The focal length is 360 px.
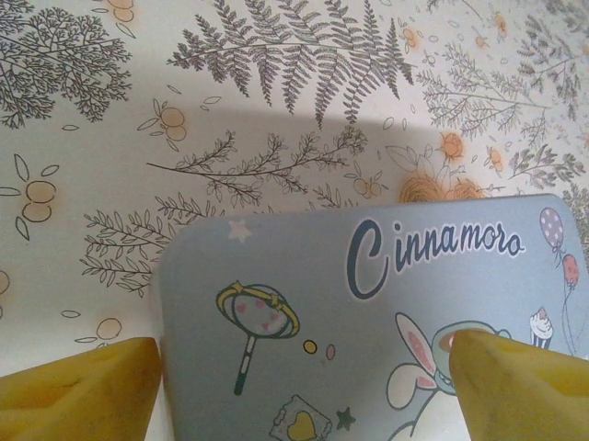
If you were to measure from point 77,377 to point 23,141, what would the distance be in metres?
0.110

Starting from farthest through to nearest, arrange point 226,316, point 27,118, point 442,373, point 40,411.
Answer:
1. point 27,118
2. point 442,373
3. point 226,316
4. point 40,411

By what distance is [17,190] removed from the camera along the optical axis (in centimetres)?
13.4

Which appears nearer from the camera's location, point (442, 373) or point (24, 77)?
point (442, 373)

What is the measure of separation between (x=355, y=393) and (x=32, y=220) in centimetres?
13.1

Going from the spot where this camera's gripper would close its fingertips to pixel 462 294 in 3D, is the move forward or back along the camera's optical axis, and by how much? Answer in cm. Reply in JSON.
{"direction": "forward", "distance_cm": 2.5}

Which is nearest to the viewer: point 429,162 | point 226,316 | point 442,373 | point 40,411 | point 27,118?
point 40,411

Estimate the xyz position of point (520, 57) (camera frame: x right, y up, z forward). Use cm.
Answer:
(19.4, 14.3, 30.9)

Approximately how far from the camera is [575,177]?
31.1cm

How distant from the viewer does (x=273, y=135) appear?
7.34 inches

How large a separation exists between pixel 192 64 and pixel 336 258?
13.0 centimetres

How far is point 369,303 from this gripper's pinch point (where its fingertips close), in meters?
0.023

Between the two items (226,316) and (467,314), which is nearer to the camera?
(226,316)

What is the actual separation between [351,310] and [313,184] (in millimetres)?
103

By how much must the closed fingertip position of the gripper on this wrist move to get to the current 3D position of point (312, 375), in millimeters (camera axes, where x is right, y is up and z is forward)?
(2, -5, -3)

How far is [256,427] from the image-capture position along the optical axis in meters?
0.083

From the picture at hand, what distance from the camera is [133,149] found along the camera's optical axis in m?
0.155

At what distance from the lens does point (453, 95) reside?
0.258 meters

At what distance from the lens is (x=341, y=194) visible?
19.8 centimetres

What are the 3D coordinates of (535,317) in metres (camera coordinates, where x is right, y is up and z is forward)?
(0.089, -0.036, 0.133)

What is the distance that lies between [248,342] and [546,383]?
0.061 meters

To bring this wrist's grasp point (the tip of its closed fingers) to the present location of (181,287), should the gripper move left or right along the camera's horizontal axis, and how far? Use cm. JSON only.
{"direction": "left", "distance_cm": 2.8}

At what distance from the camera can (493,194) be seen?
257mm

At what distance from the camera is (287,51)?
0.659 ft

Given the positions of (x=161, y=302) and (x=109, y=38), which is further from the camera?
(x=109, y=38)

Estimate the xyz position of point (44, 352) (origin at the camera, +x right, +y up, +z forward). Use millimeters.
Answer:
(-91, -47, 128)

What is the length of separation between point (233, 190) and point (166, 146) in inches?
1.41
